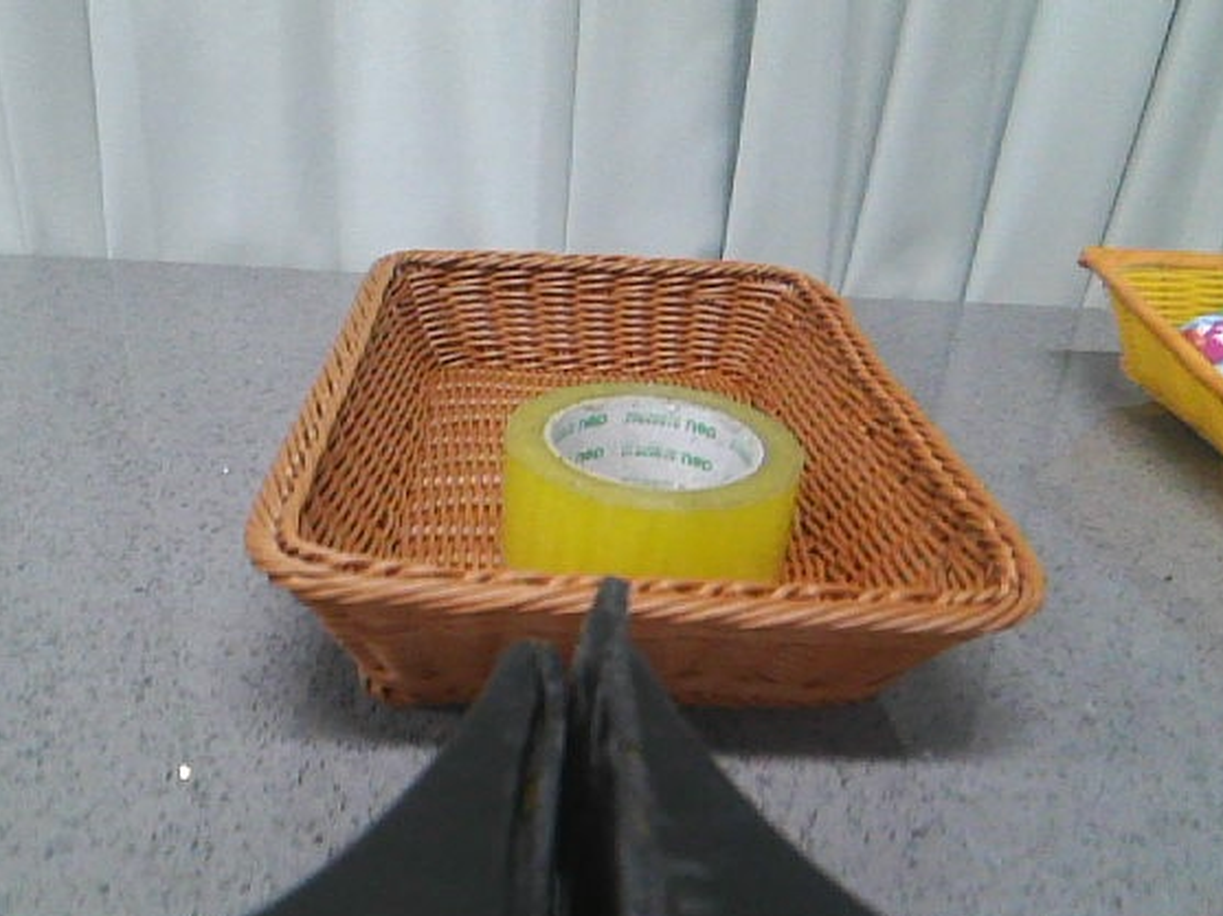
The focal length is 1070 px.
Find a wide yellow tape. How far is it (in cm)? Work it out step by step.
Location: (655, 493)
Opposite edges: (503, 476), (795, 486)
Size in pixels = √((795 - 503)² + (486 - 476)²) = 292 px
Physical size ≈ 10.2 cm
Depth = focal length × physical size / size in pixels = 1070 × 10.2 / 292 = 37.4 cm
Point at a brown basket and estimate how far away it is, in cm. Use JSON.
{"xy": [376, 515], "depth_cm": 41.3}
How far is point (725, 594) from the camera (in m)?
0.303
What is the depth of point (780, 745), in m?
0.343
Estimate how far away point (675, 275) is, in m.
0.592
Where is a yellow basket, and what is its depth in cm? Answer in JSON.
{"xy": [1202, 275], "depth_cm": 65.6}
